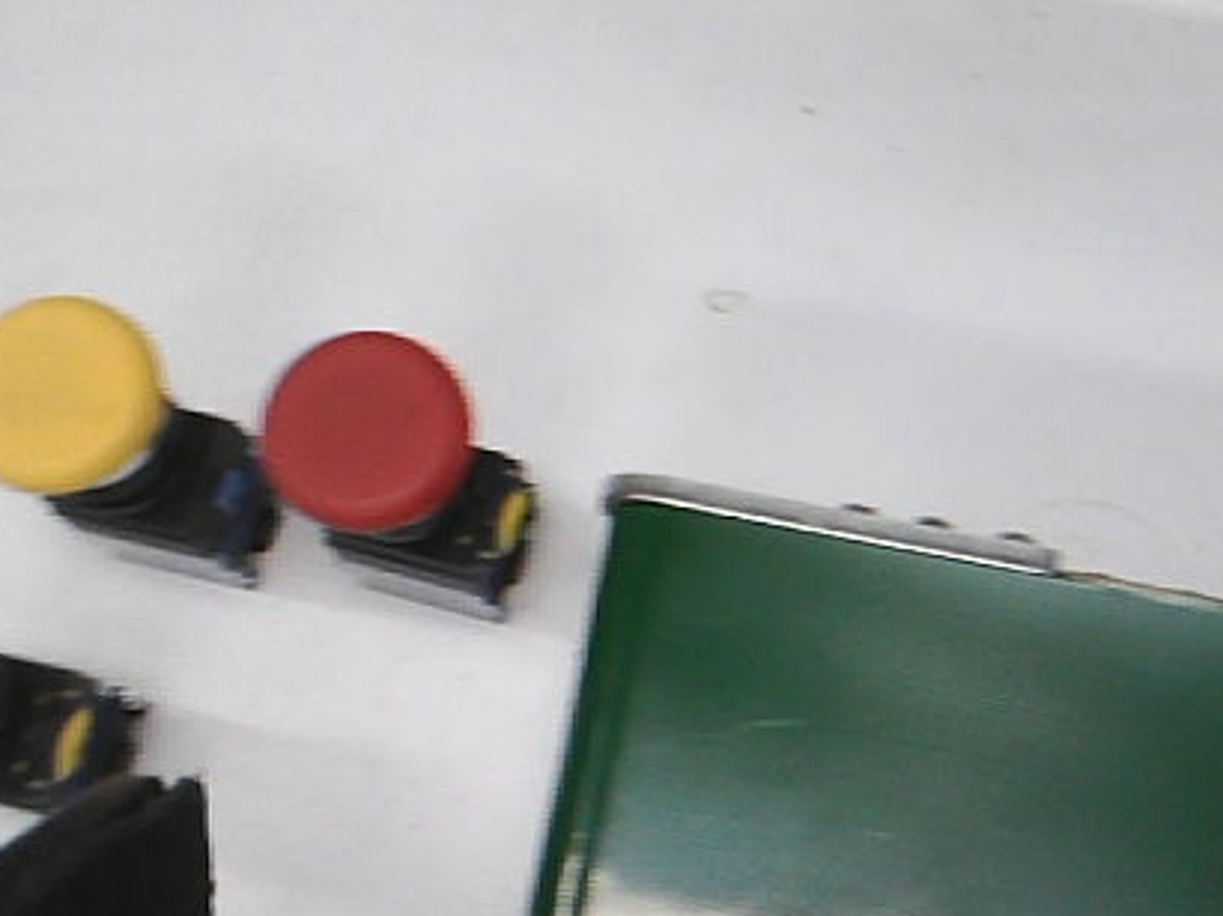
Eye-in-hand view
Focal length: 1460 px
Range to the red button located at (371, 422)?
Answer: roughly 25.8 centimeters
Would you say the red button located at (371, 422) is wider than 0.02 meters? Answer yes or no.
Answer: yes
